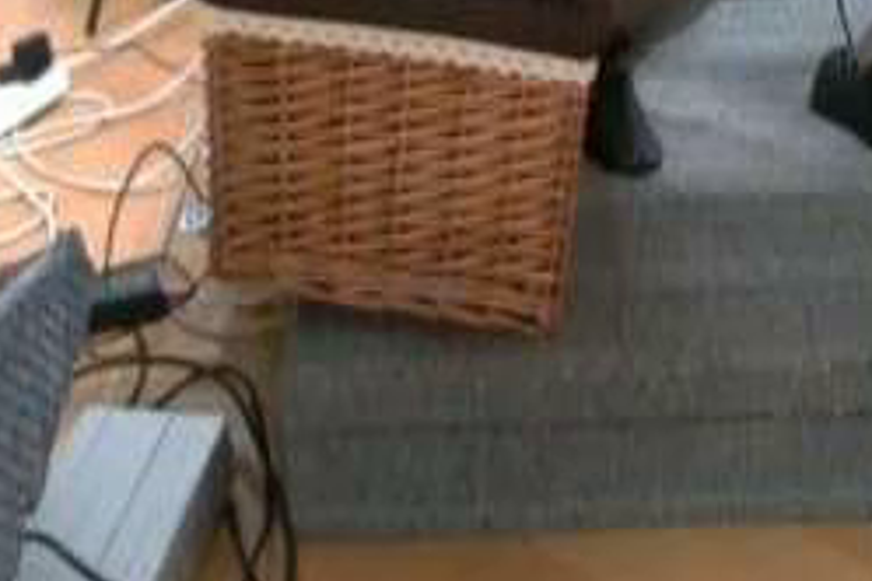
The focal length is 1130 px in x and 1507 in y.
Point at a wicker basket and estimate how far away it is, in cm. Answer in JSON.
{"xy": [397, 120], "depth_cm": 87.0}
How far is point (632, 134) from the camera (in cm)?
115.7
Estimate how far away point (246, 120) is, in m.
0.874
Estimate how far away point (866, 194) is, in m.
1.108
